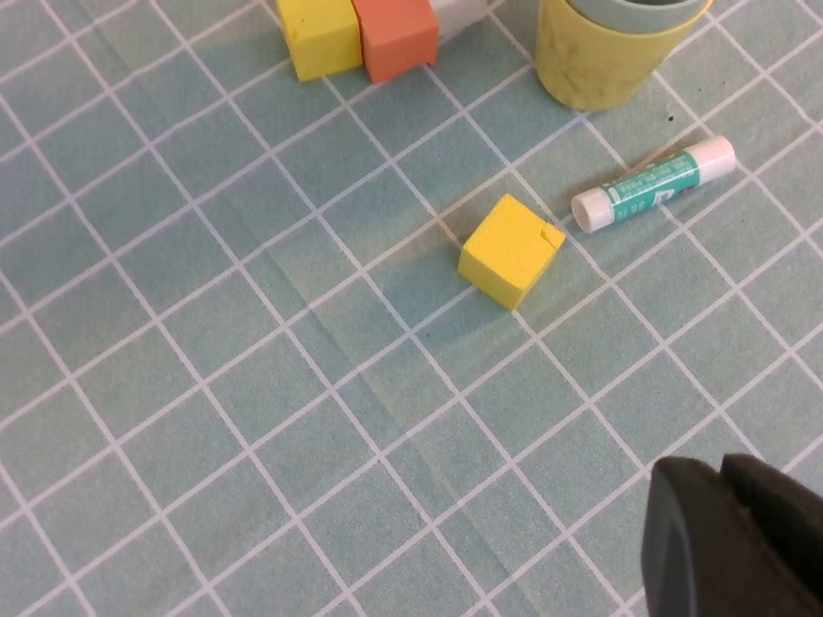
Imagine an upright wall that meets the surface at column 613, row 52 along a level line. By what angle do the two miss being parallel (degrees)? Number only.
5
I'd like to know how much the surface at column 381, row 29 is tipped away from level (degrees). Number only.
10
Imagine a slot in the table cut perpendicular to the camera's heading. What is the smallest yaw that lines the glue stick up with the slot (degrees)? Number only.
24
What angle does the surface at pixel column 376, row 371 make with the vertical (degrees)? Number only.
90
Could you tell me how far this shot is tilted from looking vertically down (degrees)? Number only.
16
